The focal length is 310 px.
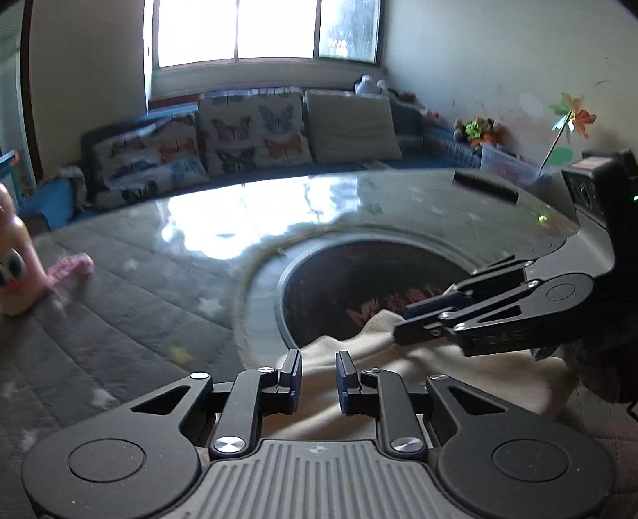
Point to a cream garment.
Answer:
(471, 376)

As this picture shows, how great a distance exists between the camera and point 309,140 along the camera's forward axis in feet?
5.73

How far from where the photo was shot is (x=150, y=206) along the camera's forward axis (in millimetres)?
448

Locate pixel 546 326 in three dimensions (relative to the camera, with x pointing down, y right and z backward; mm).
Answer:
(31, 112, -117)

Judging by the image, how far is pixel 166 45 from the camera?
177.6 cm

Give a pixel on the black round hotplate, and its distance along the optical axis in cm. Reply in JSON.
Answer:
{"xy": [357, 278], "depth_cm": 32.1}

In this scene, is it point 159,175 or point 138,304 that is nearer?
point 138,304

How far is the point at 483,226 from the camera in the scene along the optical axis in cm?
45.2

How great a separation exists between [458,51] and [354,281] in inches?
92.10

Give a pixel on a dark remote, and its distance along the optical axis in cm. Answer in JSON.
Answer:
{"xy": [486, 185], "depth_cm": 61.0}

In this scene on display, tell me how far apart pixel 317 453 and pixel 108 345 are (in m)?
0.25

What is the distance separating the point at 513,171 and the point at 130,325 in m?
1.79

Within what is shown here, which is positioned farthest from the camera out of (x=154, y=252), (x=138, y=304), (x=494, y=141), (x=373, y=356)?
(x=494, y=141)

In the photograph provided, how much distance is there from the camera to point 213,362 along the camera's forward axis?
0.22 metres

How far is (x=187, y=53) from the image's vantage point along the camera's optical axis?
6.223 ft

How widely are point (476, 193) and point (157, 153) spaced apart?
1477 mm

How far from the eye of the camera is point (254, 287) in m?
0.30

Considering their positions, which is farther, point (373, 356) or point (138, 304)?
point (138, 304)

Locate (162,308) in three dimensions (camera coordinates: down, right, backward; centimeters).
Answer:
(4.4, -15.0, -26.2)

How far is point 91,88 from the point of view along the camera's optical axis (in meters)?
1.20
